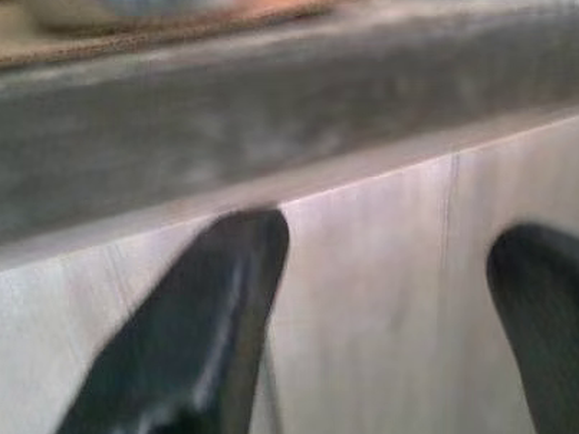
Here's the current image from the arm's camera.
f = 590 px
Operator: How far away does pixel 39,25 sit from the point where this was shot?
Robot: 14.7 in from the camera.
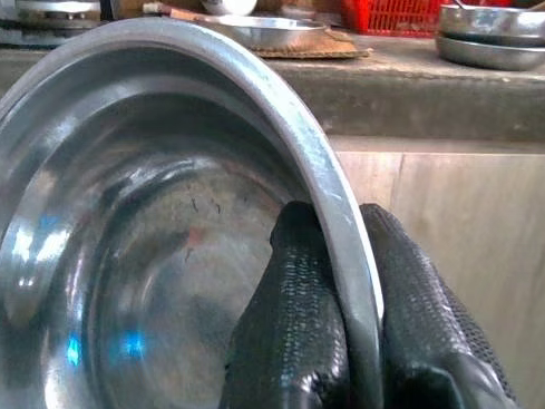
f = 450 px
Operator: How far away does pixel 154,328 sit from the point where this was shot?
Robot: 6.0 in from the camera.
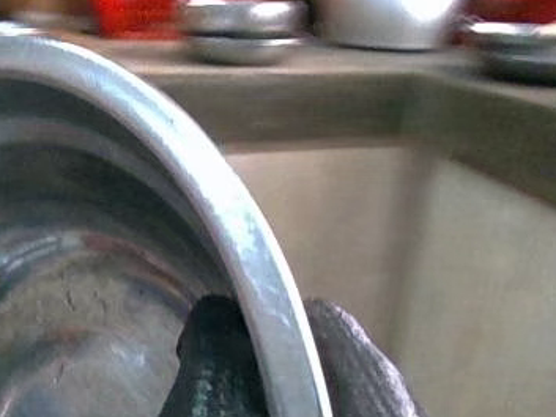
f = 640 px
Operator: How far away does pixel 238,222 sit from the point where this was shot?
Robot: 2.8 in from the camera.
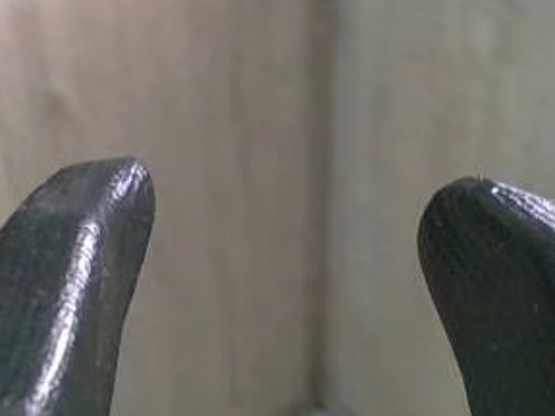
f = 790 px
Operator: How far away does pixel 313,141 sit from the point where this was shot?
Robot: 33.1 in from the camera.
